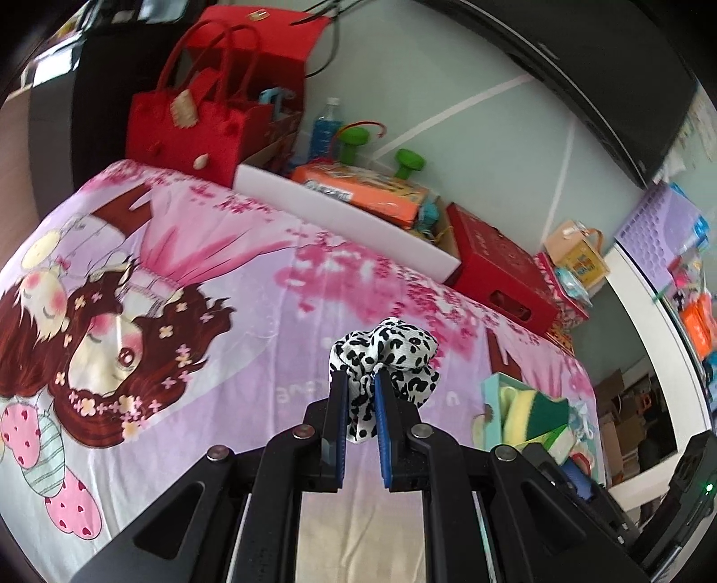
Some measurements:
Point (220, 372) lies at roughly 21.3cm from the camera.
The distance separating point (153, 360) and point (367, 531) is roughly 23.4cm.
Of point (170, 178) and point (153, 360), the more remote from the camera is point (170, 178).
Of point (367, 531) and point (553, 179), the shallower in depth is point (367, 531).
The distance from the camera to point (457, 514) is 4.2cm.
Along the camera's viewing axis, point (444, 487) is 5.0cm out.
